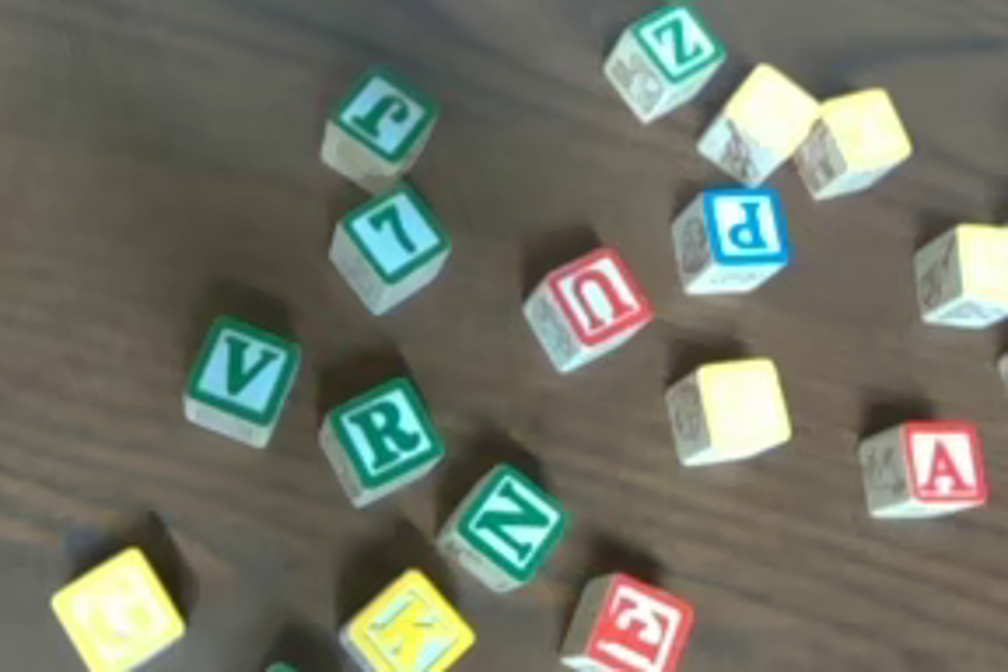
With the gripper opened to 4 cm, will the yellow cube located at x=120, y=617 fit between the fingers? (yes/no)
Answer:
yes
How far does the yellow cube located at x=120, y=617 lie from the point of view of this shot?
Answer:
about 343 mm
